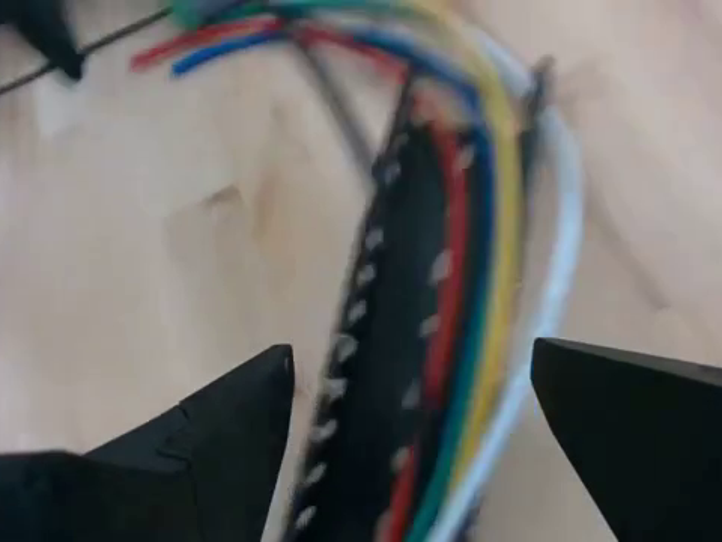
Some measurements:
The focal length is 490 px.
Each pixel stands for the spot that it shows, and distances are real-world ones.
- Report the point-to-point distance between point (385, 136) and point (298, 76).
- approximately 6.0 centimeters
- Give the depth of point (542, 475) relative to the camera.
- approximately 17.2 centimeters
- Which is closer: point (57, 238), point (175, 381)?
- point (175, 381)
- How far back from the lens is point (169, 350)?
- approximately 21.3 centimeters
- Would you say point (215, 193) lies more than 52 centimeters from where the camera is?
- no
